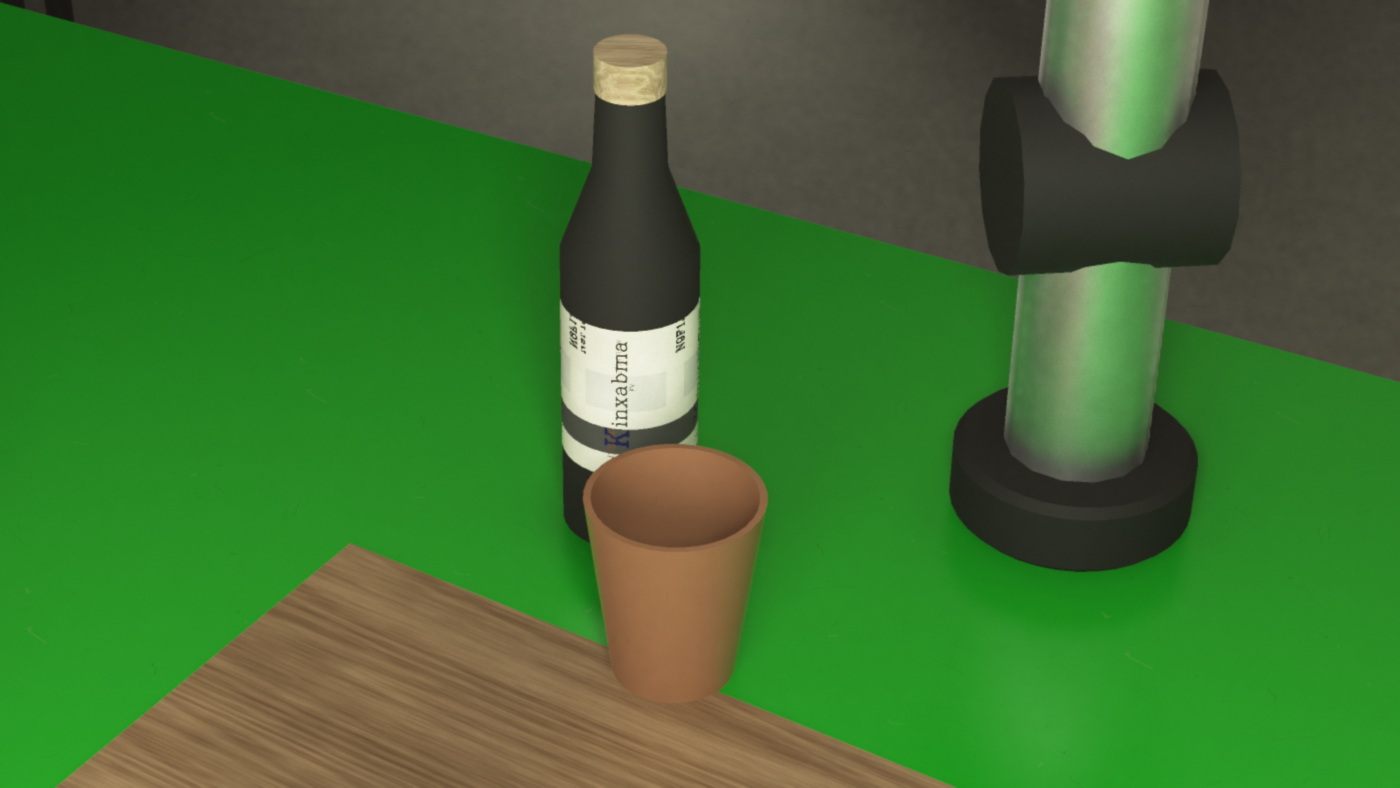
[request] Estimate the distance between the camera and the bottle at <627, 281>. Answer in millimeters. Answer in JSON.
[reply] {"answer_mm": 1134}
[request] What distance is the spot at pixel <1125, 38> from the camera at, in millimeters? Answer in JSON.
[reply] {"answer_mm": 1078}
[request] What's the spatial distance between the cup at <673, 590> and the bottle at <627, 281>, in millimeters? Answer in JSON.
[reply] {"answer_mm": 137}
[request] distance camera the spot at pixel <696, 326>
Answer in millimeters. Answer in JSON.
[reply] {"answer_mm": 1171}
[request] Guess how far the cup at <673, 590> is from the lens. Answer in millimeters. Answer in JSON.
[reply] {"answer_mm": 1081}
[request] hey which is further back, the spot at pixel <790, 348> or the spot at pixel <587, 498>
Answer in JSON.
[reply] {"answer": "spot at pixel <790, 348>"}
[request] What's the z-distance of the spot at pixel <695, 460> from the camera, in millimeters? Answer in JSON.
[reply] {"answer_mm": 1128}
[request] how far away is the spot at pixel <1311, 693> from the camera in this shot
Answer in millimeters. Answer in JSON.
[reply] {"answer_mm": 1137}
